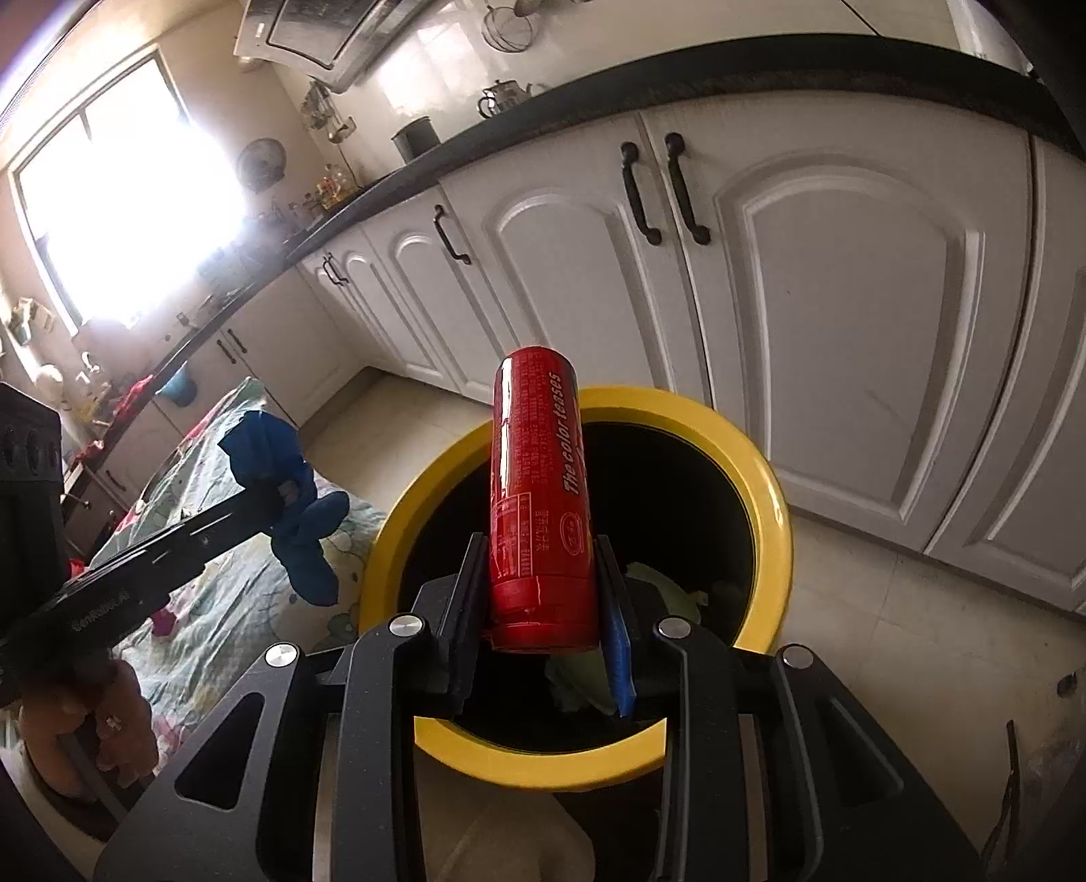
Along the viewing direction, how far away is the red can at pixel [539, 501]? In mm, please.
104
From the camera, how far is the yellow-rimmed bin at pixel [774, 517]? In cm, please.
18.9
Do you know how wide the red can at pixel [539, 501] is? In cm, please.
2.6
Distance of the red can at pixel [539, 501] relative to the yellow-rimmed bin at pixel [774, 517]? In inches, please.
5.9
